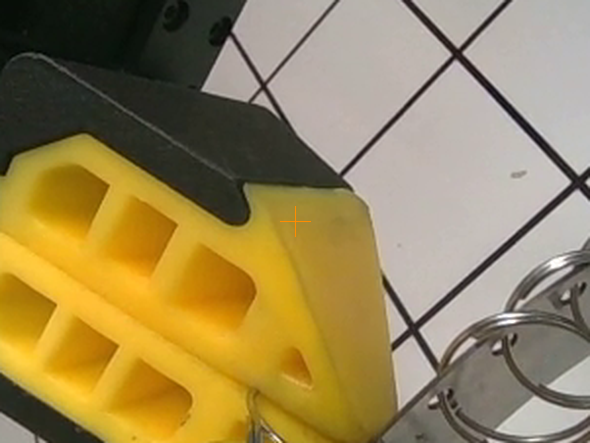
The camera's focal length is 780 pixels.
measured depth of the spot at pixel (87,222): 4.5 in.
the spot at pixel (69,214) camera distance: 4.4 in.
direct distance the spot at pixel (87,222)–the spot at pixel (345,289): 1.5 in.
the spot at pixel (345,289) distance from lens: 4.5 in.
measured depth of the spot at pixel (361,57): 17.4 in.
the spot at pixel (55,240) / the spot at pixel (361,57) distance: 14.0 in.
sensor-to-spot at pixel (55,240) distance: 4.3 in.
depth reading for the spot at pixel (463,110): 15.2 in.
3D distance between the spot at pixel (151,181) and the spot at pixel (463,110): 12.0 in.
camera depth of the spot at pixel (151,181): 4.1 in.
